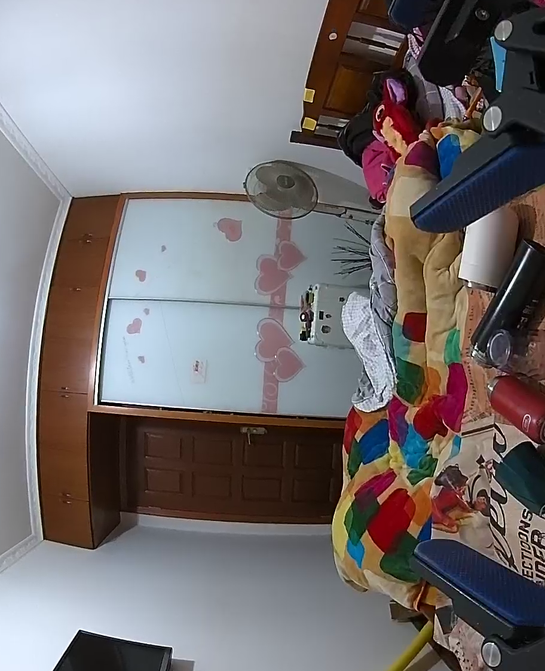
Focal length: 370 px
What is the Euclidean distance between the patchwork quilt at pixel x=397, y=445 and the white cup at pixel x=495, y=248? about 75 cm
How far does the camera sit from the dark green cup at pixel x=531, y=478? about 35 cm
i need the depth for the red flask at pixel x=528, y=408 about 37 cm
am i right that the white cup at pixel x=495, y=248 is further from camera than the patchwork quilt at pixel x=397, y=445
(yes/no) no
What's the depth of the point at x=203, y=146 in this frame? about 193 cm
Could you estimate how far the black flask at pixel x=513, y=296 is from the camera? about 42 cm
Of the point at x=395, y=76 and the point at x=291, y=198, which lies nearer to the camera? the point at x=395, y=76
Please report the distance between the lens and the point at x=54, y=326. about 228 cm
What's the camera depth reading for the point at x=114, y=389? about 229 cm
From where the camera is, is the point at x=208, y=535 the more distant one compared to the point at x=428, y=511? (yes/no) yes
